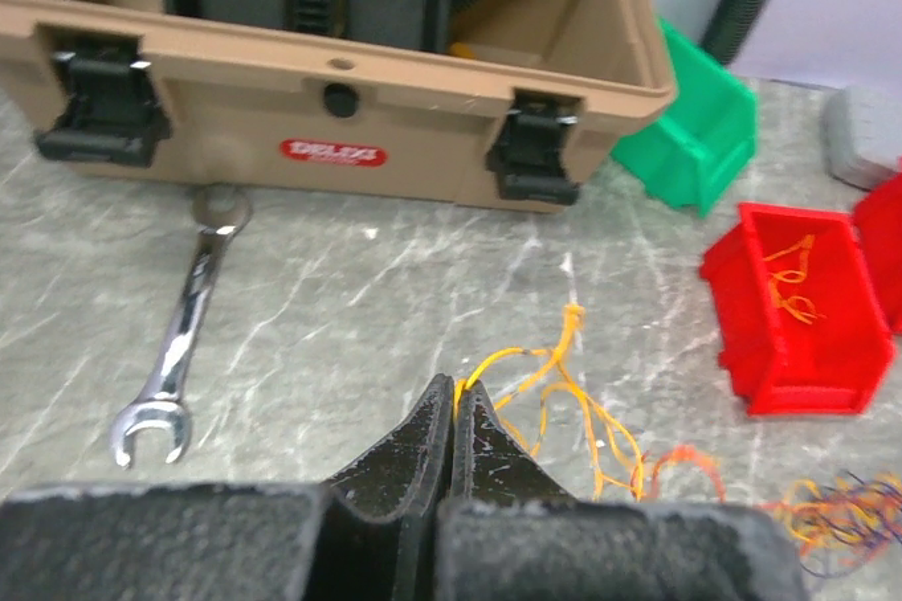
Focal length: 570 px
### If the camera had to dodge the toolbox at (274, 95), which way should it dodge, left or right?
right

### To put the toolbox at (274, 95) at the image centre by turning the camera, should the camera turn right or left?
left

### If the red bin at (808, 351) were pushed directly toward the centre of the photo, which way would it move in the image, right or left?
left

### If the photo were flipped horizontally, which side would the red bin at (808, 351) be on, right or left?
left

